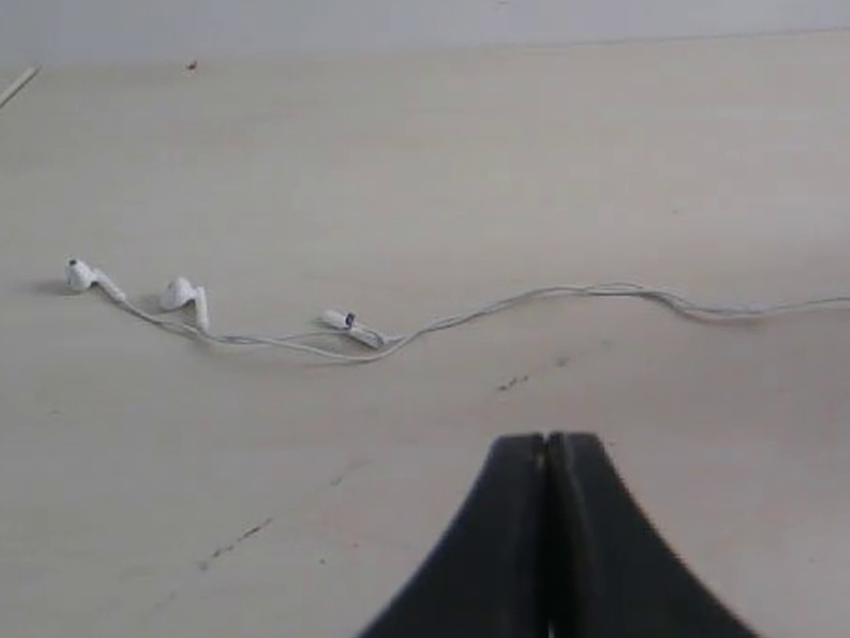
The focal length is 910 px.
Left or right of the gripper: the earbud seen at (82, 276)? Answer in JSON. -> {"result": "left"}
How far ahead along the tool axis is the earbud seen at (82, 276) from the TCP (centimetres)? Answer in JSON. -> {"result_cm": 33.4}
